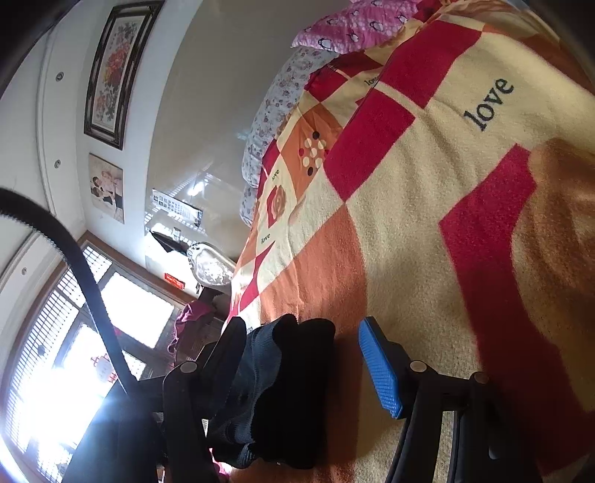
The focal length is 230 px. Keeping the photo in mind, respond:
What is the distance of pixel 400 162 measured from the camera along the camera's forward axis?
180 millimetres

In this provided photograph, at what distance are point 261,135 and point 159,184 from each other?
1.200 m

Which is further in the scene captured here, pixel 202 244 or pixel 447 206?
pixel 202 244

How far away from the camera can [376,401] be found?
4.45 inches

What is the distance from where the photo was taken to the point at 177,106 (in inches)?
43.39

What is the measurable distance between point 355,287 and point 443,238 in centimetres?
9.5

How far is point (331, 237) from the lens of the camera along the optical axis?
0.856ft

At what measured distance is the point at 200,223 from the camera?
1.803 m

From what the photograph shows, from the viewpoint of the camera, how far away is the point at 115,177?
5.154 feet

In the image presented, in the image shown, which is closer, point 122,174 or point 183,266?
point 122,174

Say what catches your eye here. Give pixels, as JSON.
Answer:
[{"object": "pants", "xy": [289, 372]}]

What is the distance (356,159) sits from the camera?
23.1 centimetres

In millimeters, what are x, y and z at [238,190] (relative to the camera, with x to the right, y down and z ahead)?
(-434, -515, 1525)

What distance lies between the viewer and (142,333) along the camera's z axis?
2137mm

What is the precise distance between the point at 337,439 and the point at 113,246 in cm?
339.4

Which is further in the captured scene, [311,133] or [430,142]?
[311,133]

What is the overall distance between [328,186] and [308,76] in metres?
0.753

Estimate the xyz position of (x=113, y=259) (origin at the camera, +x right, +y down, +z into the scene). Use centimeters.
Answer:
(-248.6, -5.4, 231.4)
